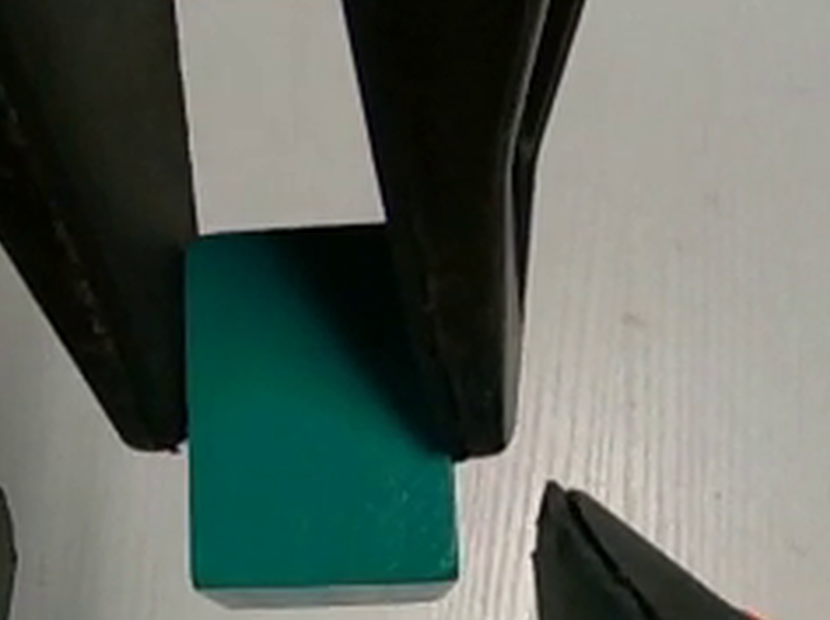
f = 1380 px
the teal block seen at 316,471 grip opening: 2.3 cm
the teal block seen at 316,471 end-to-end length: 3.7 cm
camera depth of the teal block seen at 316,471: 13.4 cm
